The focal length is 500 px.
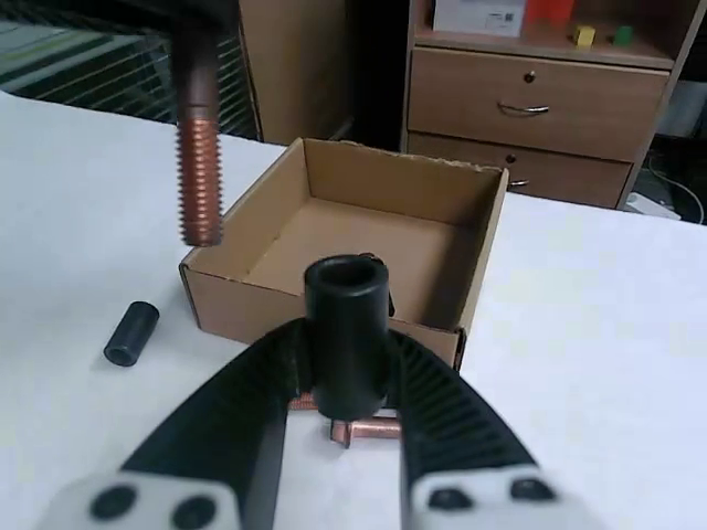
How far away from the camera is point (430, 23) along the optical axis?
1.265 metres

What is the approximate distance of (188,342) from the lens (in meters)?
0.291

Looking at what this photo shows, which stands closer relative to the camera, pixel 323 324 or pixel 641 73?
pixel 323 324

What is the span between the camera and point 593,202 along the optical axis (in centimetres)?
129.6

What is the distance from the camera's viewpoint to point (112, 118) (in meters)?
0.528

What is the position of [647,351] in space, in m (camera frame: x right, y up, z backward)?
(0.166, -0.050, -0.291)

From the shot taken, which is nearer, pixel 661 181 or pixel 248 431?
pixel 248 431

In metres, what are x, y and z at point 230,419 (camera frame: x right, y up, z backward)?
(-0.025, -0.029, -0.095)

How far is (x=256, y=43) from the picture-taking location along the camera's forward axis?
1.185 m

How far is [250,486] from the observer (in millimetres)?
79

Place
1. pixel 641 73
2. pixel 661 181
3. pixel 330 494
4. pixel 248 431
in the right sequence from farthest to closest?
pixel 661 181
pixel 641 73
pixel 330 494
pixel 248 431

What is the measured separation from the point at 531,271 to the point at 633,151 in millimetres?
1014

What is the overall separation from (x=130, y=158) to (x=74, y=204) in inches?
3.16

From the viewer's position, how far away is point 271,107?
4.261 ft

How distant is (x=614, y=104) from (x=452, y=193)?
94.2cm

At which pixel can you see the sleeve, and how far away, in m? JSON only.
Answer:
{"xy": [347, 319], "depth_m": 0.118}

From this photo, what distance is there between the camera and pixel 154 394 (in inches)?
10.34

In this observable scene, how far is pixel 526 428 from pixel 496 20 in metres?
1.168
